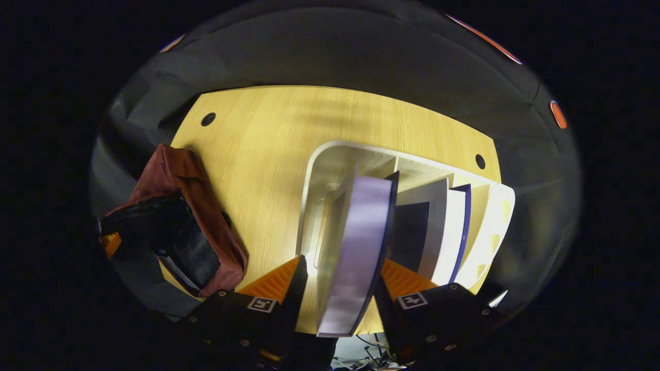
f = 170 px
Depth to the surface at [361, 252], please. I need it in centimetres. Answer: 10.1 centimetres.
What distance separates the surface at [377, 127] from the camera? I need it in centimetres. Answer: Estimated at 32.0 centimetres.
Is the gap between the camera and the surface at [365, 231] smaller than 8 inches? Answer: yep
